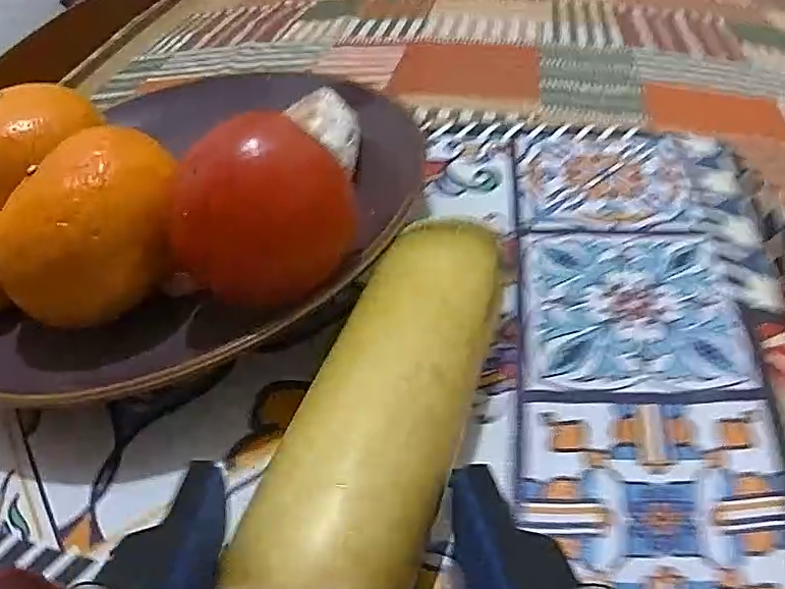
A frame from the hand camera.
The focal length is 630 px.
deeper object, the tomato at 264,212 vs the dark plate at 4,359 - the dark plate
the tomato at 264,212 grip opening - 0.05 m
